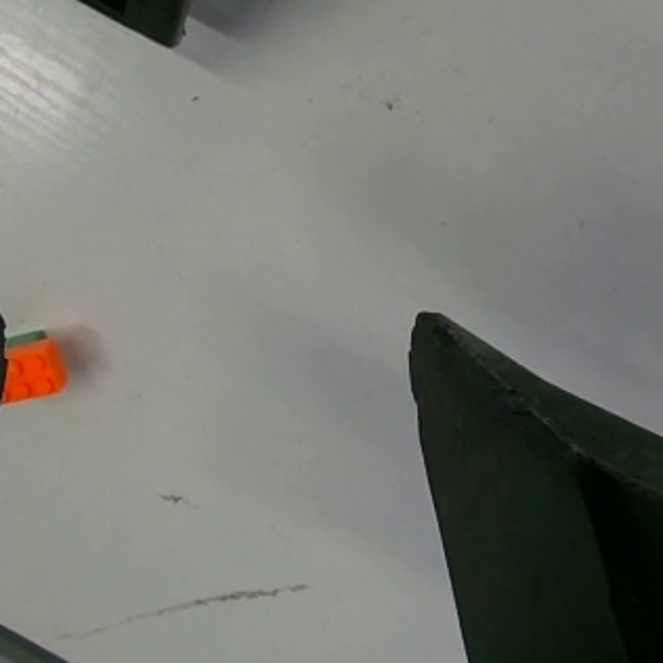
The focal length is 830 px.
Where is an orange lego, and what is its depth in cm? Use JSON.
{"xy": [36, 368], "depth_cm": 26.4}
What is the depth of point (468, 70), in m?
0.24
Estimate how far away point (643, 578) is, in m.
0.06
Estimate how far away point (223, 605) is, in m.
0.30
